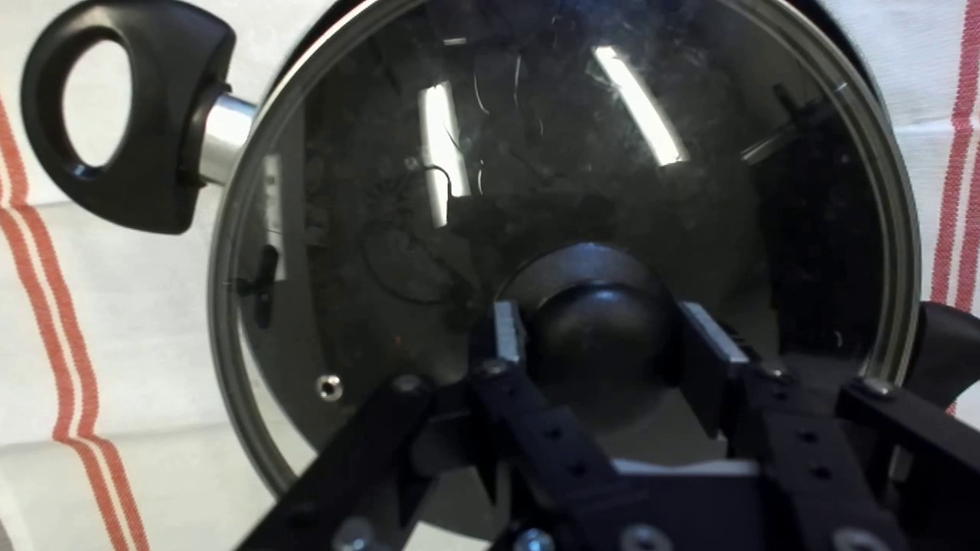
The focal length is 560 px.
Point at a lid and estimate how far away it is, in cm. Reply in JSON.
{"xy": [511, 148], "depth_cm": 19.4}
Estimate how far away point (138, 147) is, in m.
0.202
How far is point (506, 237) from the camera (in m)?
0.200
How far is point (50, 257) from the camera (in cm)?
32.9
